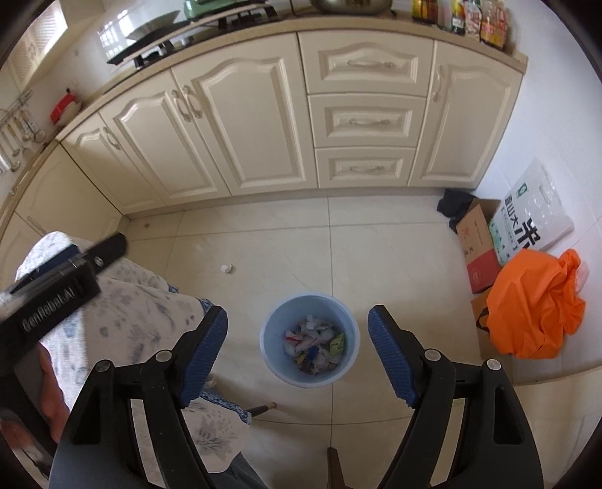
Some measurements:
- the surface at (328, 183)/the surface at (215, 135) farther from lens: The surface at (328, 183).
- est. distance the surface at (328, 183) to the surface at (198, 313): 31.0 inches.
- camera range to the surface at (118, 315): 7.6 inches.
- the surface at (190, 231) camera range: 42.9 inches.
- distance between the surface at (118, 315) and the surface at (190, 231): 38.2 inches.
- distance from the surface at (427, 250) to the surface at (282, 153): 27.7 inches.
- farther of the surface at (427, 250) and the surface at (198, 313): The surface at (427, 250).
- the surface at (282, 153) distance to camera: 32.8 inches.
